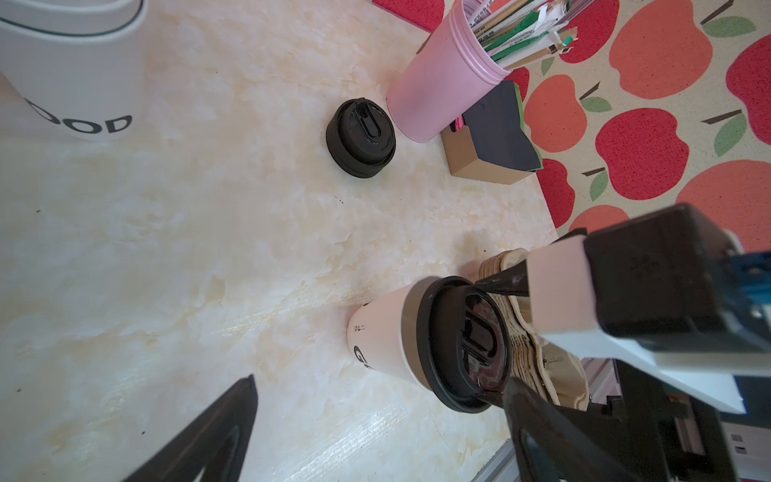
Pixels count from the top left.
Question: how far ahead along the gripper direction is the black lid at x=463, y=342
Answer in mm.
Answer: about 69 millimetres

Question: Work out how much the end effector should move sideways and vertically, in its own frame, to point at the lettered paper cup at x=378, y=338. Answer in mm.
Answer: 1 millimetre right and 89 millimetres down

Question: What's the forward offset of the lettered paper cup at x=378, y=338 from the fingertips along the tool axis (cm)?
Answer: about 10.9 centimetres

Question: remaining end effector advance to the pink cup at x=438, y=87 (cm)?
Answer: about 35.3 centimetres

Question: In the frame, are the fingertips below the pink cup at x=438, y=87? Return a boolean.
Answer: true

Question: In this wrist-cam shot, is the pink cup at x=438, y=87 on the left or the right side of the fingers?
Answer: right

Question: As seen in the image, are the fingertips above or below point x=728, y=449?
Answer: above

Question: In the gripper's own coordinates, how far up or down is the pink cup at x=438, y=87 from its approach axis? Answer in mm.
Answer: 91 millimetres up

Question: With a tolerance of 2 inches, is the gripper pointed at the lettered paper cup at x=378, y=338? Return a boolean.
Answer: false

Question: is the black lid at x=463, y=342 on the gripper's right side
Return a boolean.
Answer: true

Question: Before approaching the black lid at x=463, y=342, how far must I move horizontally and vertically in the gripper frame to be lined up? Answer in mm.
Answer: 57 millimetres right, 52 millimetres down

